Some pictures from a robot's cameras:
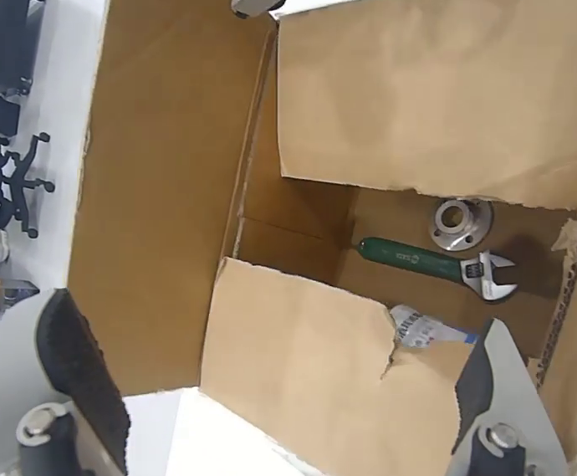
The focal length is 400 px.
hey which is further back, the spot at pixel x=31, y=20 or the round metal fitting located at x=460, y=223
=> the spot at pixel x=31, y=20
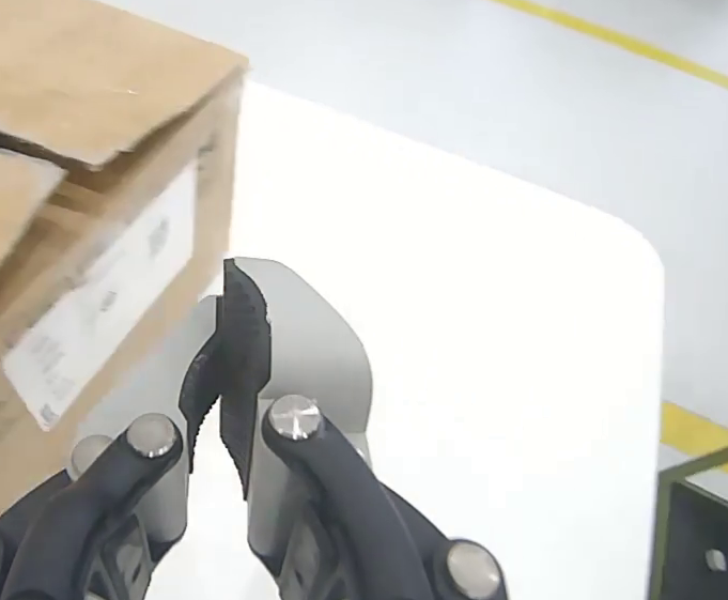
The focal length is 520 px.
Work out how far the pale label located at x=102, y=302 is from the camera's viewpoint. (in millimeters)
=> 207 millimetres
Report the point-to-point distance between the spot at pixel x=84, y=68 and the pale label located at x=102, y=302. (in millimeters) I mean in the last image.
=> 103 millimetres
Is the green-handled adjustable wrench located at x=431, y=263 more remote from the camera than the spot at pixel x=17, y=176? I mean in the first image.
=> no
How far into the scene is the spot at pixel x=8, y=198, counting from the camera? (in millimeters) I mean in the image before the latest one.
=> 2609 millimetres
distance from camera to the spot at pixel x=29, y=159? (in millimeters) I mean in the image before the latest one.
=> 2615 millimetres
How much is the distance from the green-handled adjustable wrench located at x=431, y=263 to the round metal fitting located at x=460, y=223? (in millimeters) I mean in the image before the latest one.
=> 41 millimetres
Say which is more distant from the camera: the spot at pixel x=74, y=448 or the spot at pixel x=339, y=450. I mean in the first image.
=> the spot at pixel x=339, y=450
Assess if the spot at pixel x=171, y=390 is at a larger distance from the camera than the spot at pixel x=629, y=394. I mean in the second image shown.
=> no
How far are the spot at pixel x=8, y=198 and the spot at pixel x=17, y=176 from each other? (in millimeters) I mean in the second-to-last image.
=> 170 millimetres
